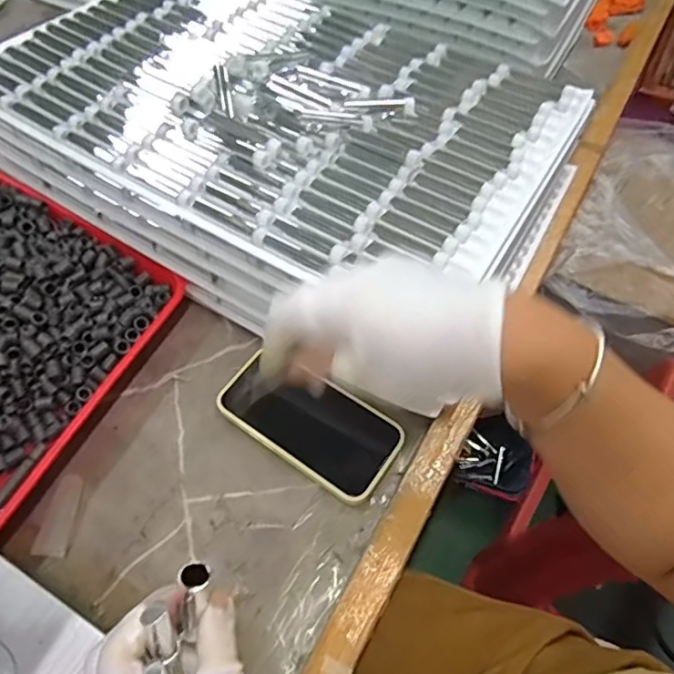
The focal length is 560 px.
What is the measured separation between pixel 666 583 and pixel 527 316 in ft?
0.649

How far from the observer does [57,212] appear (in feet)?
1.714

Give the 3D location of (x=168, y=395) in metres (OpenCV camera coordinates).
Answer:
(-0.147, 0.051, 0.483)

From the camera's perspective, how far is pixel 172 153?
451 millimetres

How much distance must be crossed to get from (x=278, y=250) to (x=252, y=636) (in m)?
0.270

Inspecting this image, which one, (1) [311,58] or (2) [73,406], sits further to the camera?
(1) [311,58]

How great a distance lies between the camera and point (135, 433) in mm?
465

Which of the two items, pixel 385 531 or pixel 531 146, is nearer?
pixel 385 531

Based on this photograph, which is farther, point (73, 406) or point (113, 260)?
point (113, 260)

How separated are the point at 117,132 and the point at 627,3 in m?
0.773

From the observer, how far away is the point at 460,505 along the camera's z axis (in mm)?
1097

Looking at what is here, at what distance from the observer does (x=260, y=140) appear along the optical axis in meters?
0.455

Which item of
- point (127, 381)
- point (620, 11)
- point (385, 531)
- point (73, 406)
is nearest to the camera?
point (385, 531)

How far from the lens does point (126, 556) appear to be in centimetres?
41.4

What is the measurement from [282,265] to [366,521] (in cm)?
20.4

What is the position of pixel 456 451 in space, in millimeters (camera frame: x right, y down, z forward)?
(93, 89, 432)

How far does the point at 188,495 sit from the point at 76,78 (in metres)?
0.381

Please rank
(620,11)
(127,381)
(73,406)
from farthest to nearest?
1. (620,11)
2. (127,381)
3. (73,406)

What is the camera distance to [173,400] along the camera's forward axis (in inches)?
18.95

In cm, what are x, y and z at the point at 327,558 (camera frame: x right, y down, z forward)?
(-0.7, 16.5, 41.4)

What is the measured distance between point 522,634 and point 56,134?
0.573 meters

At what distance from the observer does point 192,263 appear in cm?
47.2

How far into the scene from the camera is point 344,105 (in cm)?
47.2
